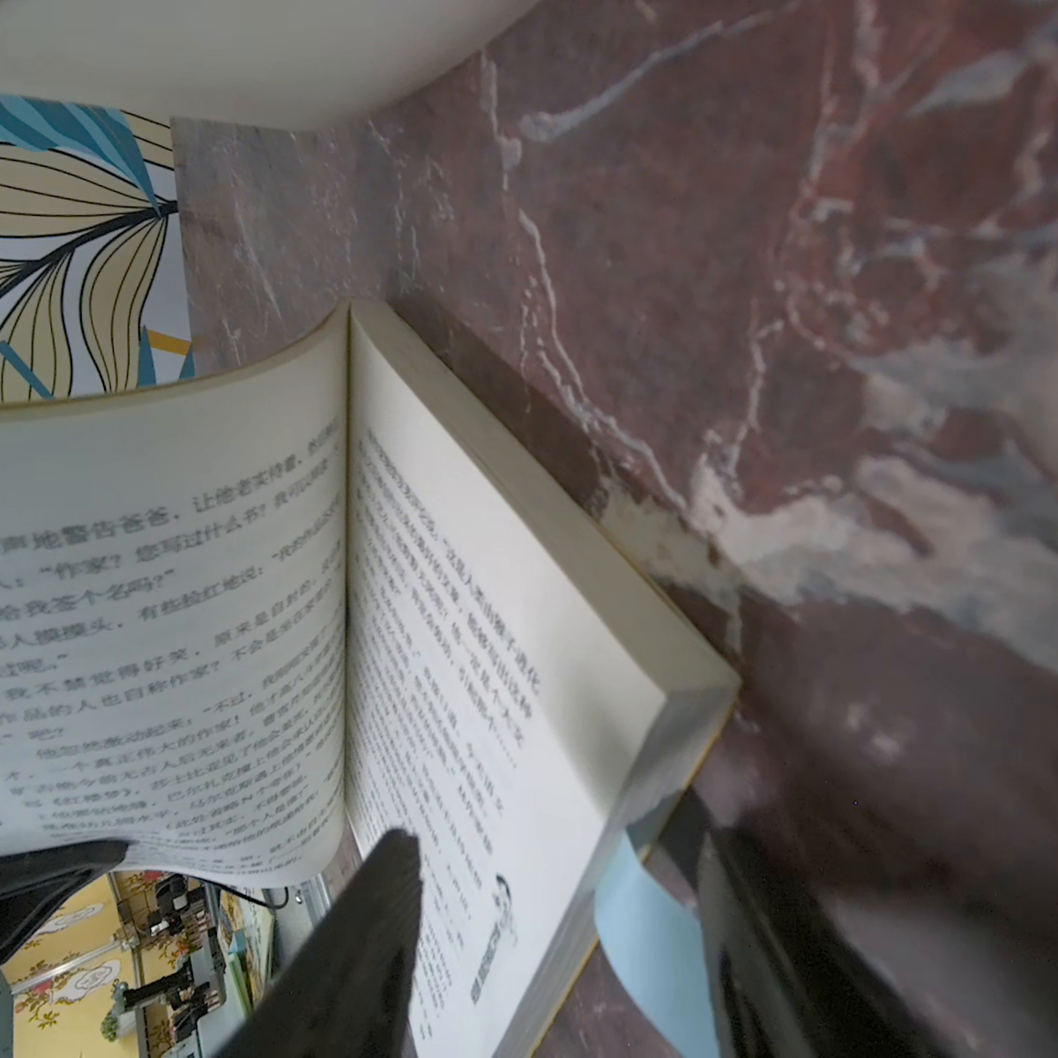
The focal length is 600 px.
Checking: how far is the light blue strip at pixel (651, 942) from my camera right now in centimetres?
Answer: 10.0
